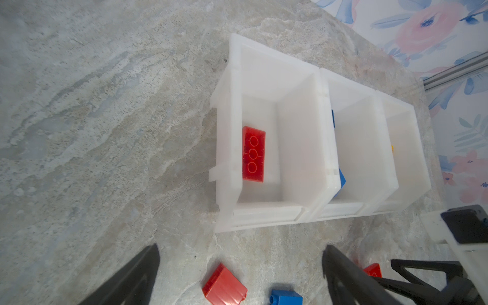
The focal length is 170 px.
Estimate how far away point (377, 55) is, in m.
0.470
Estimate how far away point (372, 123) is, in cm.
25.6
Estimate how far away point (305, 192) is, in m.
0.207
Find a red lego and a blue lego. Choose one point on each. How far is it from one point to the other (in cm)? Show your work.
Red lego: pixel (253, 136), depth: about 22.3 cm
Blue lego: pixel (285, 294), depth: about 21.3 cm
Gap across the image: about 19.0 cm
Depth gap = 22.3 - 21.3 = 1.0 cm
Total distance = sqrt(gap across the image^2 + depth gap^2) = sqrt(19.0^2 + 1.0^2) = 19.0 cm
